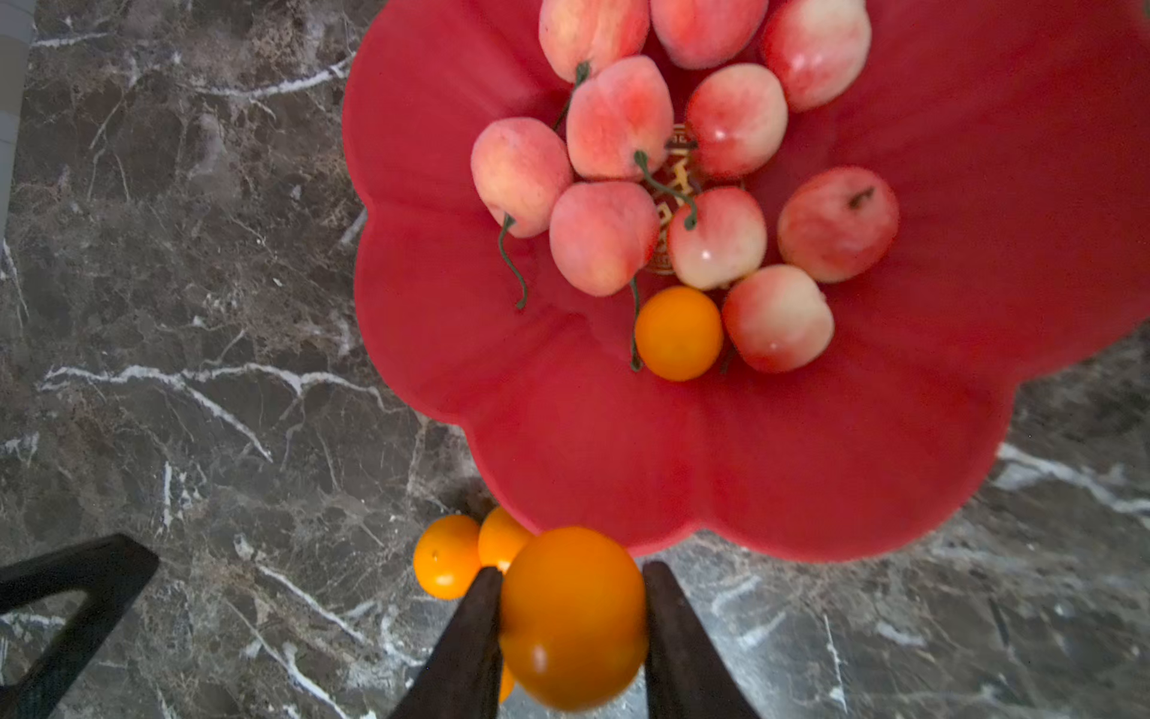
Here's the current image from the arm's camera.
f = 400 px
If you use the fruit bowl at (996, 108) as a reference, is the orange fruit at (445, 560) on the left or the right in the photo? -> left
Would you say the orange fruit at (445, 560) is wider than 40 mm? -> No
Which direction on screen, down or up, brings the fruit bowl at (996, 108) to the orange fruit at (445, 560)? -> down
